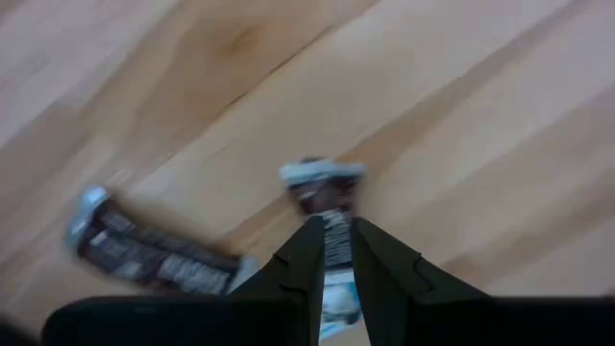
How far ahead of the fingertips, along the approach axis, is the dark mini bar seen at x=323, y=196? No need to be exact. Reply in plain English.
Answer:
About 26 mm, forward only.
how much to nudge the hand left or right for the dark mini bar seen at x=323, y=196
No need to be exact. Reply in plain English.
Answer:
That's 5 mm left.
